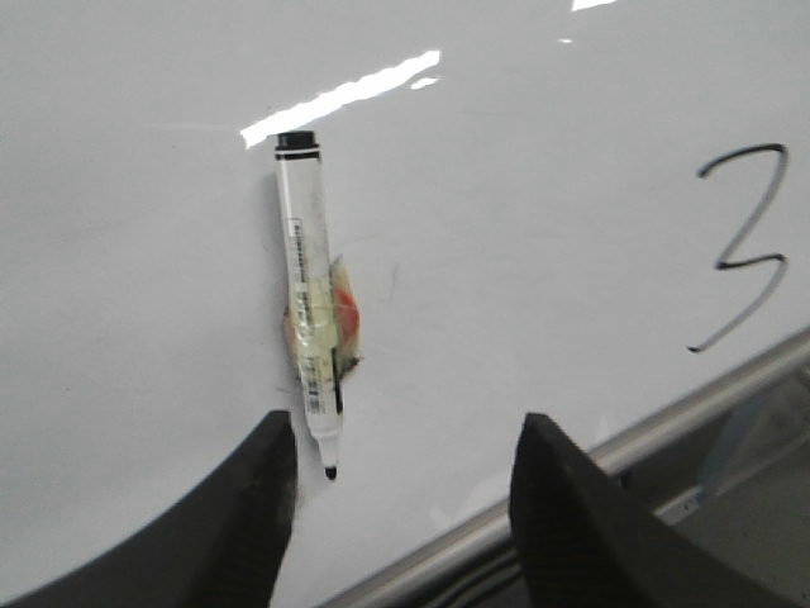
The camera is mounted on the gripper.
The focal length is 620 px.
To line up with the marker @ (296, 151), the gripper must shift left.
In the wrist camera frame, the gripper points at the marker by going up.
